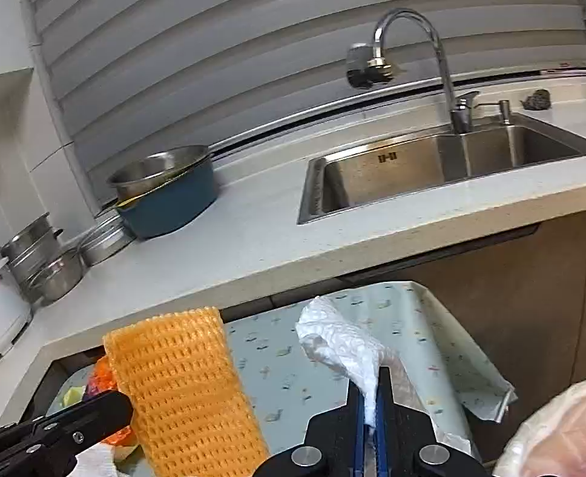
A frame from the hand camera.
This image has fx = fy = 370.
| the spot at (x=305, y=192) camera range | 74 cm |
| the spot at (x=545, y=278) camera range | 49 cm |
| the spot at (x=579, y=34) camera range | 79 cm |
